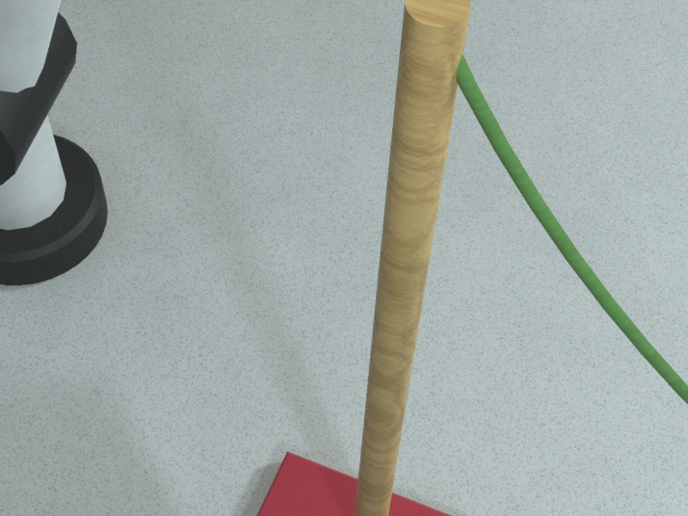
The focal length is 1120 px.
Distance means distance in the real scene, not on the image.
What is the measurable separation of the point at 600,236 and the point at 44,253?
0.38 meters

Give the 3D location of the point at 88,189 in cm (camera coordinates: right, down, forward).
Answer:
(-17.2, -4.6, 75.3)

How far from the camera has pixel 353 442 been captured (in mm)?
691

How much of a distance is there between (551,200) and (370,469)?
1.065ft

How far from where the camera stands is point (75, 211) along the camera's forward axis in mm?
742

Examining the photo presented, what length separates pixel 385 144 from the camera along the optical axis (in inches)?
32.65

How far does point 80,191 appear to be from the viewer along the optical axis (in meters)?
0.75

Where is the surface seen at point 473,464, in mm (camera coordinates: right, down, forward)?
(79, 127, 685)

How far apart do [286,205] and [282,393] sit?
0.15 metres

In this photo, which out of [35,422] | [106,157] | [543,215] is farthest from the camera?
[106,157]

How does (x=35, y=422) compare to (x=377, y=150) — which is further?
(x=377, y=150)

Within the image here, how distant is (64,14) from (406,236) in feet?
1.97

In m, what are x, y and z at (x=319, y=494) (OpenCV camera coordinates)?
(-0.014, 0.138, 0.655)

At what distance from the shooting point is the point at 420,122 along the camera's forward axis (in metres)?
0.34

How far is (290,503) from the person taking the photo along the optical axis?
2.137 ft

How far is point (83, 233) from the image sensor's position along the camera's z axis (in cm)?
74.1

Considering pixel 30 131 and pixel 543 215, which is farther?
pixel 30 131

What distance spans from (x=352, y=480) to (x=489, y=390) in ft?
0.37

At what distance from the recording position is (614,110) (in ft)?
2.81

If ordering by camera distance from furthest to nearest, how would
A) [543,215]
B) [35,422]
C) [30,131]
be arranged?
[35,422]
[30,131]
[543,215]

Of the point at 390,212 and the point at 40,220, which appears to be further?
the point at 40,220

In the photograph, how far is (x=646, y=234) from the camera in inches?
31.07

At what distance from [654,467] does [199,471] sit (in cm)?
27.9
